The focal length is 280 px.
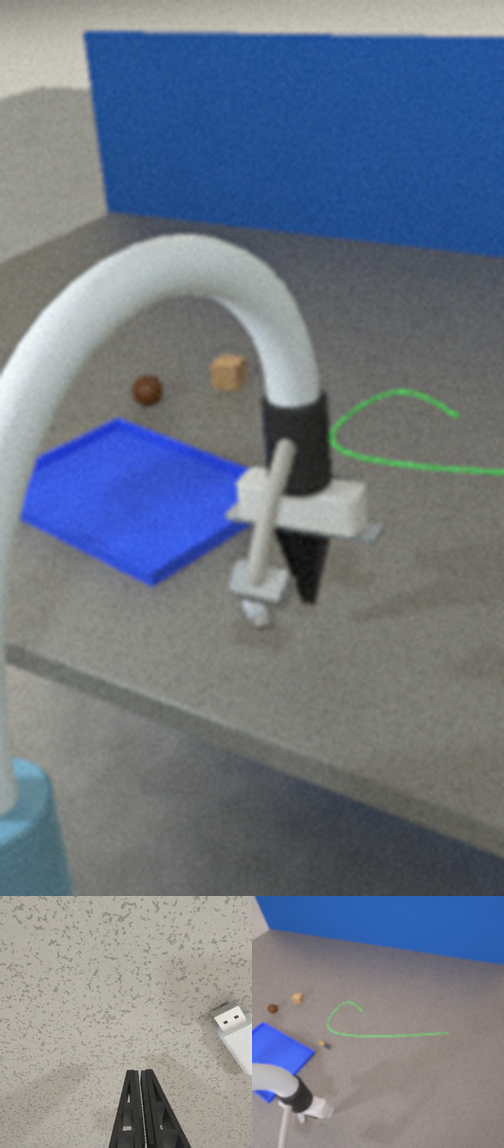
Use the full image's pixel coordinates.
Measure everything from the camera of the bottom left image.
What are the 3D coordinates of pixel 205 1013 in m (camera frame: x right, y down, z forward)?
(0.039, -0.004, 0.136)

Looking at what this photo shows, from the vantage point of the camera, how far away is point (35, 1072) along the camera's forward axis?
0.160 meters

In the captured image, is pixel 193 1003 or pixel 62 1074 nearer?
pixel 193 1003

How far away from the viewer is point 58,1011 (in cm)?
13.3

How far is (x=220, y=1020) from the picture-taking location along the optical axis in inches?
5.12

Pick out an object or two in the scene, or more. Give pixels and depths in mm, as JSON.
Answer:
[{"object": "plug", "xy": [244, 1040], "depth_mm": 135}]

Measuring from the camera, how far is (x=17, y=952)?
113 mm

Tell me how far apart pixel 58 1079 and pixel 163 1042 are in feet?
0.219

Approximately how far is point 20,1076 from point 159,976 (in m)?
0.100

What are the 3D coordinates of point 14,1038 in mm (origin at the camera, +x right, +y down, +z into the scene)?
(-57, 8, 143)

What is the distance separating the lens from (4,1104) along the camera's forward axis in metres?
0.179

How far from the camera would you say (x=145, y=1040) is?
0.146 meters

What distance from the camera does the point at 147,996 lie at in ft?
0.421

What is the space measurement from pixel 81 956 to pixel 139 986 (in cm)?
2.9

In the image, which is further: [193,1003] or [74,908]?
[193,1003]

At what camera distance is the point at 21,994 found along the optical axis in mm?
126

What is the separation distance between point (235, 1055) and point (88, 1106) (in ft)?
0.320
